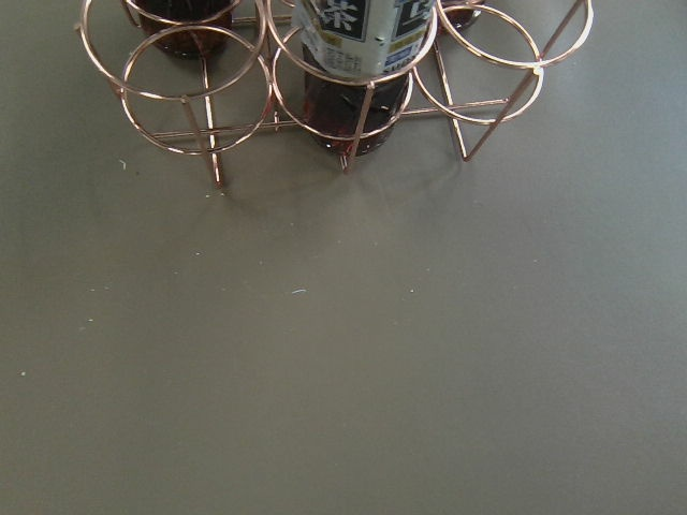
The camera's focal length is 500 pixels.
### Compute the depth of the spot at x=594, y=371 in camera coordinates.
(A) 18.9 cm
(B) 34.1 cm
(B) 34.1 cm

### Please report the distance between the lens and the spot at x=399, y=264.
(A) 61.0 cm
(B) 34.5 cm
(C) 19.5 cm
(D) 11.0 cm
(B) 34.5 cm

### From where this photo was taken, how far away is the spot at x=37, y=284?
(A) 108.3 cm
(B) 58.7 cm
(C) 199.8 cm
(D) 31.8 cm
(D) 31.8 cm

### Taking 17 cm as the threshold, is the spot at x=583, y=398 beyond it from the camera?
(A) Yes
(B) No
(A) Yes

